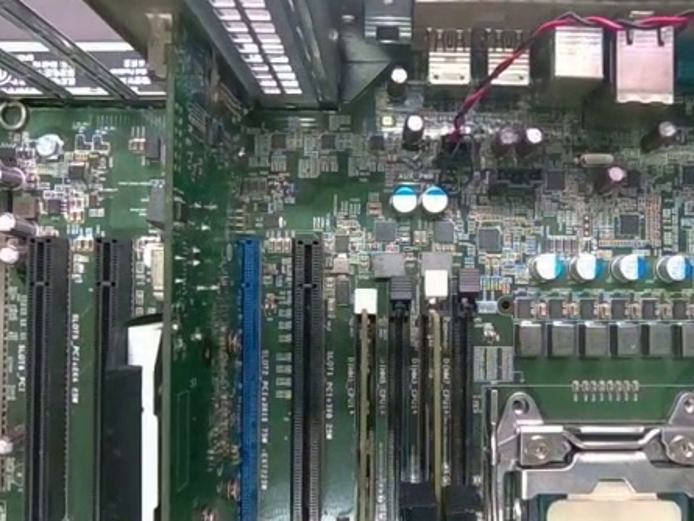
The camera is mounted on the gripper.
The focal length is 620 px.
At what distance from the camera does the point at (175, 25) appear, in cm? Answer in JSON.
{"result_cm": 13.4}
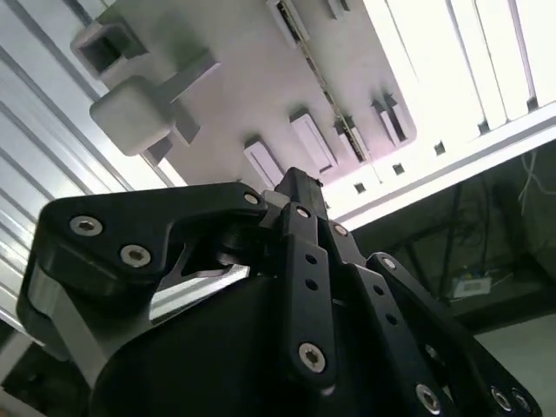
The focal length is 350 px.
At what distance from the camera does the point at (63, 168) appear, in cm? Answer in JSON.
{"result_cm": 33.6}
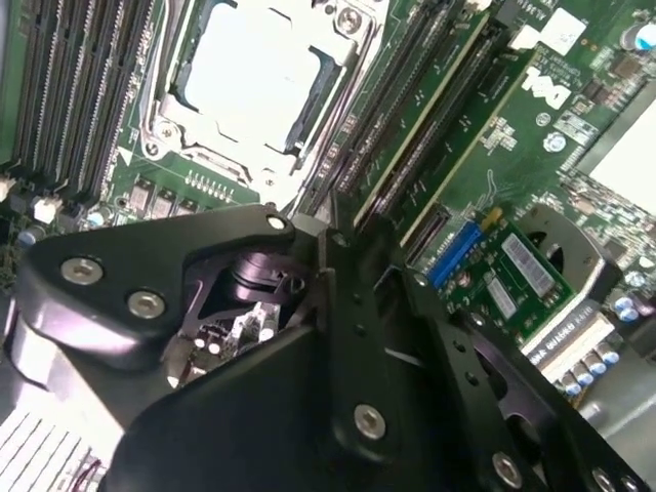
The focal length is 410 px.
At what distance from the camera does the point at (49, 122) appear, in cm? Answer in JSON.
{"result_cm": 16.6}
